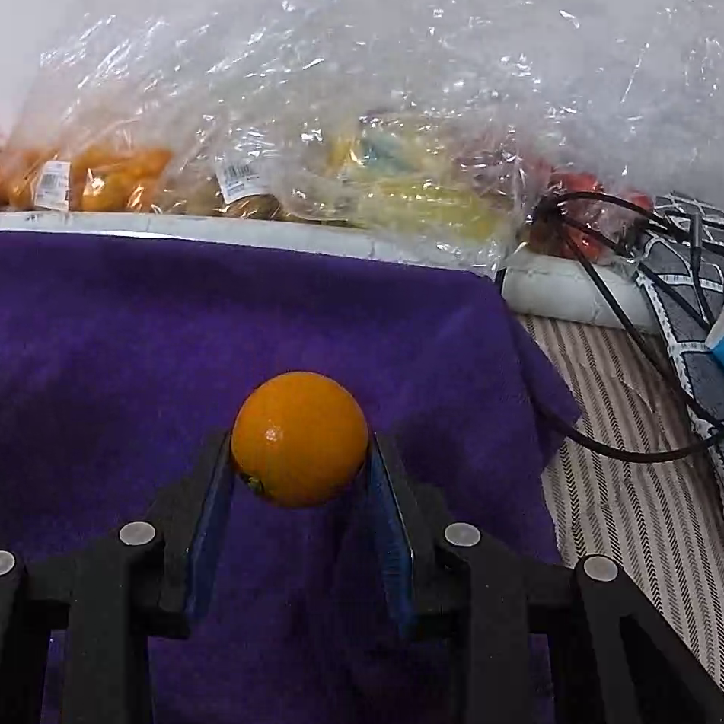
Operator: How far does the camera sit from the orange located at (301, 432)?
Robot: 10 centimeters
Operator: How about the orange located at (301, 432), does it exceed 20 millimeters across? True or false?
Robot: true
